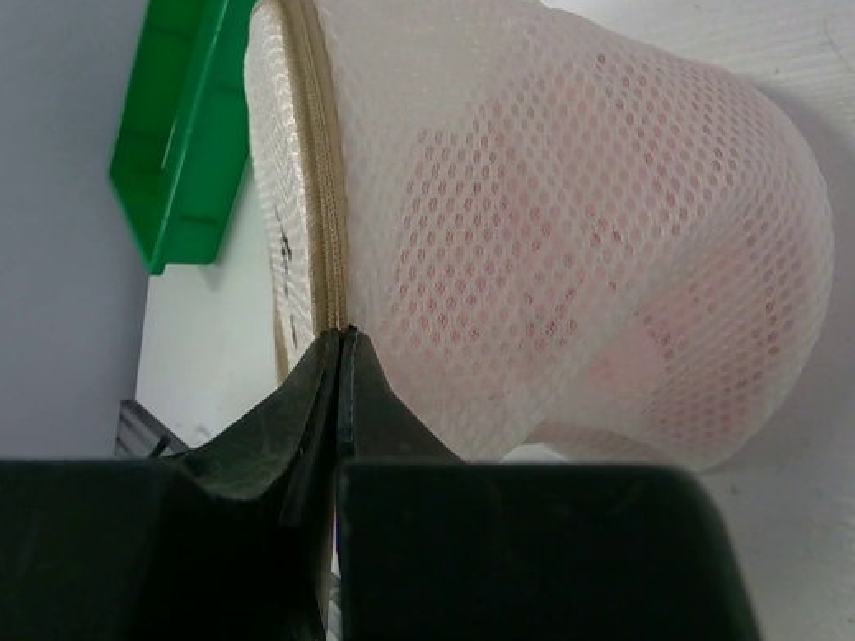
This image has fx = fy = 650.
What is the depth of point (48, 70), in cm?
76.1
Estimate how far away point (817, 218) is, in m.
0.195
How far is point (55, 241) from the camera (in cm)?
77.7
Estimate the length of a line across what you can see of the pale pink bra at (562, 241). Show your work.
Actual size: about 18.2 cm
Opposite edges: (256, 180), (829, 295)
Apparent size = sqrt((829 - 256)^2 + (295 - 180)^2) = 584 px
